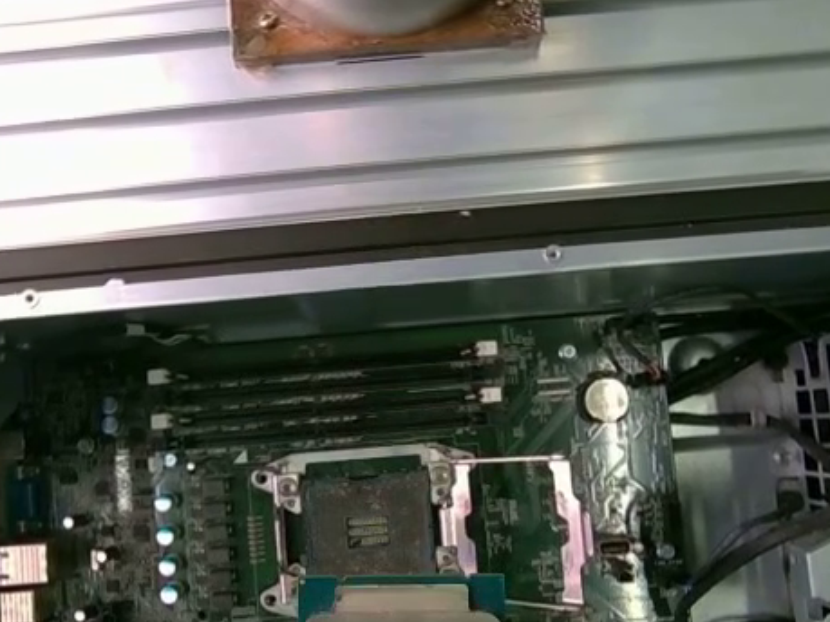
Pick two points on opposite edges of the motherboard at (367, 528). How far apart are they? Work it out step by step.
Actual size ~ 30.2 cm
Edge pixels: (5, 533), (679, 525)
Size in pixels = sqrt((679 - 5)**2 + (533 - 525)**2) = 674 px
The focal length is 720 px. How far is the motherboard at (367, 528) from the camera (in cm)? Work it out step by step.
Depth = focal length * actual size / size in pixels = 720 * 30.2 / 674 = 32.3 cm
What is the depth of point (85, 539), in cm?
33.0
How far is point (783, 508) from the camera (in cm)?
33.8
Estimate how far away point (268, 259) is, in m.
0.187
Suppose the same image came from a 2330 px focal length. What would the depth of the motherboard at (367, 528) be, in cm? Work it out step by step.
Depth = focal length * actual size / size in pixels = 2330 * 30.2 / 674 = 104.4 cm
